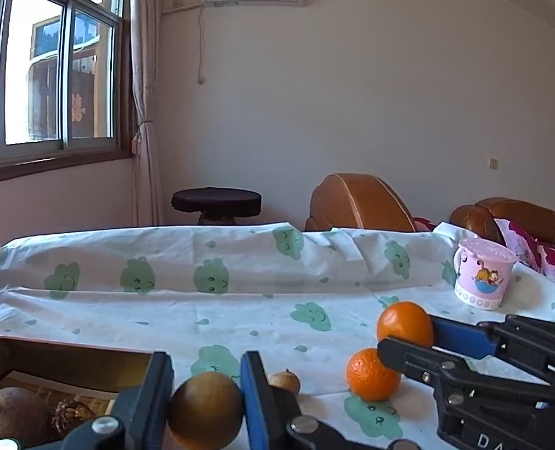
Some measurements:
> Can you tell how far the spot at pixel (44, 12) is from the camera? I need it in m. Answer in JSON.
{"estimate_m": 1.19}
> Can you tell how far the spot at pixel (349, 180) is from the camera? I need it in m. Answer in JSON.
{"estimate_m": 1.56}
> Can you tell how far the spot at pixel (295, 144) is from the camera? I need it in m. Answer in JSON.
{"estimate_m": 2.49}
